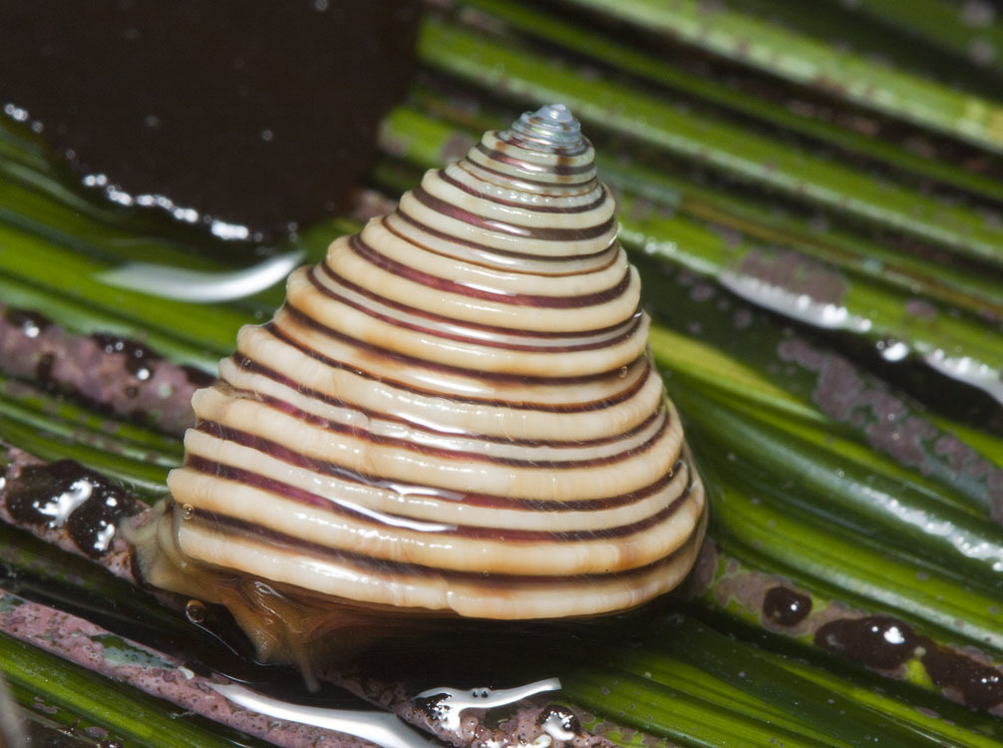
Prompt: What depth would a depth sensor at the camera report for the snail shell at pixel (445, 413)? Reply in plain English.
Response: The z-distance from the camera to the snail shell at pixel (445, 413) is 5.7 centimeters.

Prompt: Find the true width of the snail shell at pixel (445, 413). Reply in plain English.
Response: The real width of the snail shell at pixel (445, 413) is roughly 2.0 centimeters.

